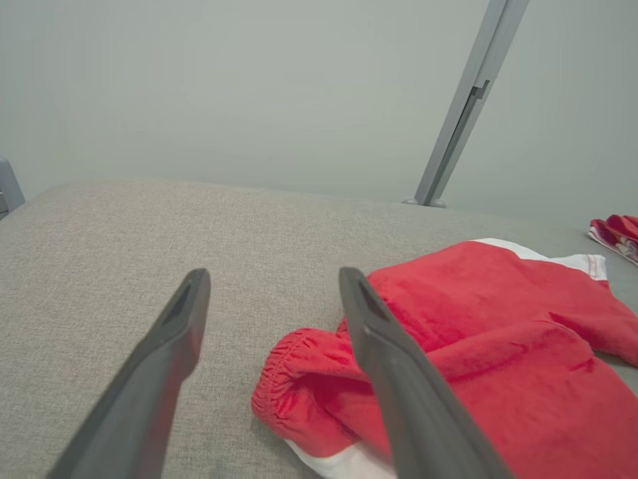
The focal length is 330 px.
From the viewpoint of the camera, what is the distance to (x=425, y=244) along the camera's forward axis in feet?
1.238

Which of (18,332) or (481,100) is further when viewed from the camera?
(481,100)

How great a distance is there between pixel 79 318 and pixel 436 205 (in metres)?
0.768

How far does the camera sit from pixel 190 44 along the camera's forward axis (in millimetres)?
578

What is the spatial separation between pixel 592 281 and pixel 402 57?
1.585 ft

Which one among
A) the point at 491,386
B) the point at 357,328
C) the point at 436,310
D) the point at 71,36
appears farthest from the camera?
the point at 71,36

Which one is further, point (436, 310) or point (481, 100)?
point (481, 100)

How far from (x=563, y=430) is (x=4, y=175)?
103.4cm

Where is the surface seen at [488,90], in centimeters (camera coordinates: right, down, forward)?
(32.9, -29.0, 67.7)

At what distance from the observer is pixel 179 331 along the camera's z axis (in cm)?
7.4

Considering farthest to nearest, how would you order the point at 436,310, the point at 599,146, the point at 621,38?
the point at 599,146 > the point at 621,38 > the point at 436,310

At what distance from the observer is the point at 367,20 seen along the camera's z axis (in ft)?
1.916

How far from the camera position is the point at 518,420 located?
0.614 ft

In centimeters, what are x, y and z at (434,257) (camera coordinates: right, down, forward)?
(10.1, 1.7, 29.8)

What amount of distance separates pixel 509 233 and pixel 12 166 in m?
0.992

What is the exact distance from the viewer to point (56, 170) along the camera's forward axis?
689mm

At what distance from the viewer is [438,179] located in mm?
786

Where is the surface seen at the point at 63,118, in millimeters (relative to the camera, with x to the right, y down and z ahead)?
(-529, -253, 626)

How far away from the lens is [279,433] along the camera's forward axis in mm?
161

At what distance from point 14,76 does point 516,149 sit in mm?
1041

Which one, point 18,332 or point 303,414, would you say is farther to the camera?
point 18,332

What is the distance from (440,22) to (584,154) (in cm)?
44.8

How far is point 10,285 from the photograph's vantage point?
0.240 m
